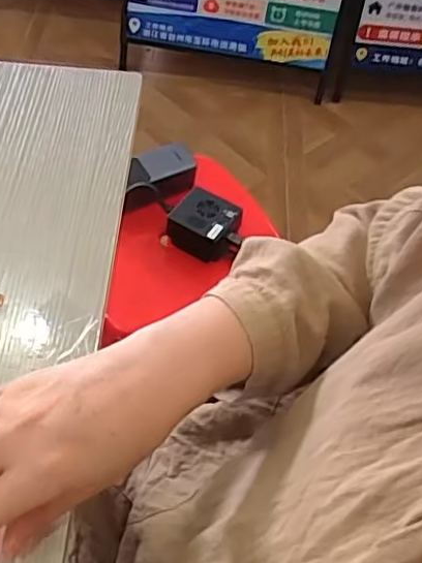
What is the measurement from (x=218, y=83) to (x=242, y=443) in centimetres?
144.7

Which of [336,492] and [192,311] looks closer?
[336,492]

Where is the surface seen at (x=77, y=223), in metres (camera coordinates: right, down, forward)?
(-0.103, -0.044, 0.461)

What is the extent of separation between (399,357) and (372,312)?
0.109 meters

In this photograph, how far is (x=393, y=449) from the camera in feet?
0.845

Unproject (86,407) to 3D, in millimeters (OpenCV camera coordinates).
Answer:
(-61, 62, 294)

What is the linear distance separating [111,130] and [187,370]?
27.6cm

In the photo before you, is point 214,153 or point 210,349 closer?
point 210,349

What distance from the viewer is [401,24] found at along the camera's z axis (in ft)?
5.741

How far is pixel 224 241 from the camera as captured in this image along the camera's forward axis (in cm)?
78.7

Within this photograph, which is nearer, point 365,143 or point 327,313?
point 327,313

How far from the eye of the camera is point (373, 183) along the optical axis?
170.6cm

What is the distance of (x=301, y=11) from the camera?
168.9cm

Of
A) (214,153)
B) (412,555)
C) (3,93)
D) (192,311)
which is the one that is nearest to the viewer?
(412,555)

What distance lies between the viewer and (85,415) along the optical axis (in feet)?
0.954

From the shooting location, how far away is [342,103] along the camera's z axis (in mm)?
1822

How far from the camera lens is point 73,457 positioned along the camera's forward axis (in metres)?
0.278

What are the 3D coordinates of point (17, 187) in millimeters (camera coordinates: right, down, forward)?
(-153, -74, 471)

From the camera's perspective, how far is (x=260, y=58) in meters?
1.754

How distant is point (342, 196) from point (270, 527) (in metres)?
1.462

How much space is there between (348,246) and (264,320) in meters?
0.085

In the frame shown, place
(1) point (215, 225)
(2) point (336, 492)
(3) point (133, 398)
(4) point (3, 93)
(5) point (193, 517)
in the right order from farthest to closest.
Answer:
(1) point (215, 225) > (4) point (3, 93) > (5) point (193, 517) > (3) point (133, 398) > (2) point (336, 492)

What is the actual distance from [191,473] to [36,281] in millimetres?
195
